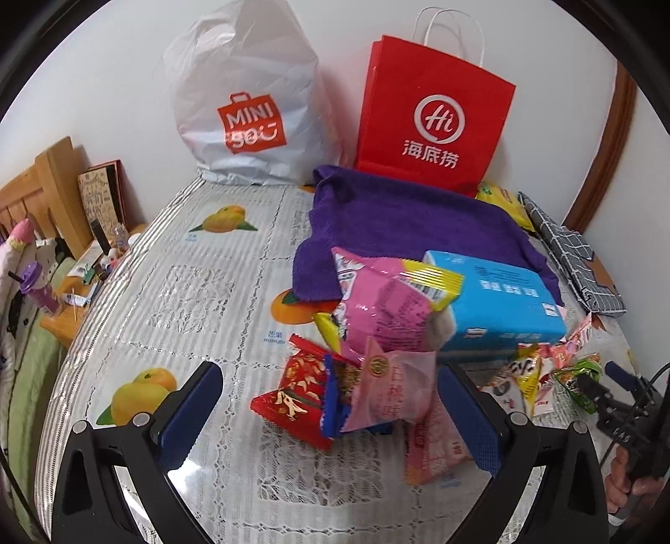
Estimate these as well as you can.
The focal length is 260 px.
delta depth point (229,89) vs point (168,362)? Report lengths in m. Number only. 0.075
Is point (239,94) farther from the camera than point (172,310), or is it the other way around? point (239,94)
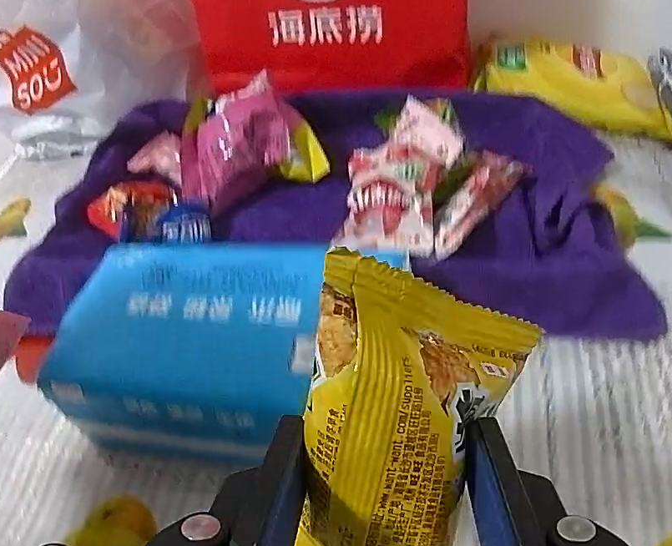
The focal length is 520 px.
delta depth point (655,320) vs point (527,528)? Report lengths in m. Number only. 0.162
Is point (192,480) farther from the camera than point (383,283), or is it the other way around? point (192,480)
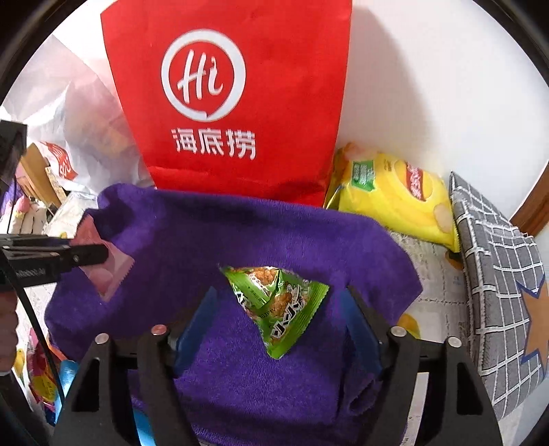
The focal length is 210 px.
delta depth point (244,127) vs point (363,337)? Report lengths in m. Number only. 0.082
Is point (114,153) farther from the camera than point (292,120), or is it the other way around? point (114,153)
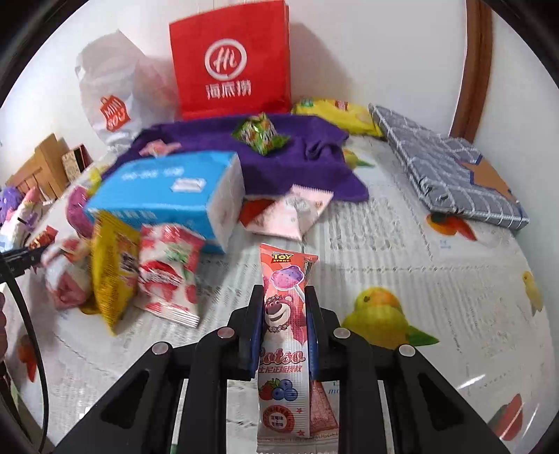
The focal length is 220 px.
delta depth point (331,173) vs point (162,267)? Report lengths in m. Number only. 0.083
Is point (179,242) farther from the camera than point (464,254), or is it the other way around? point (464,254)
